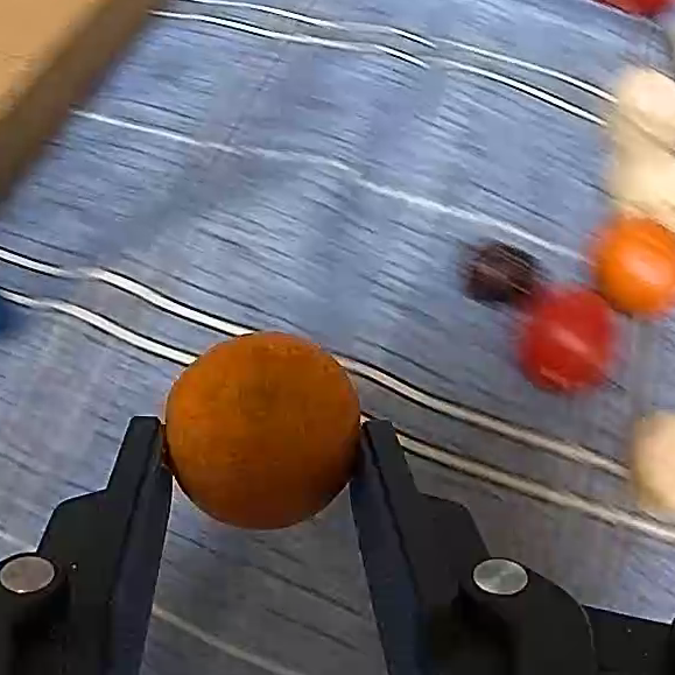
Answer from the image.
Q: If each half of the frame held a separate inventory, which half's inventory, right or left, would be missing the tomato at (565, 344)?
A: left
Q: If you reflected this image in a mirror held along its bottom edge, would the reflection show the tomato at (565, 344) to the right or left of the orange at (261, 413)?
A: right
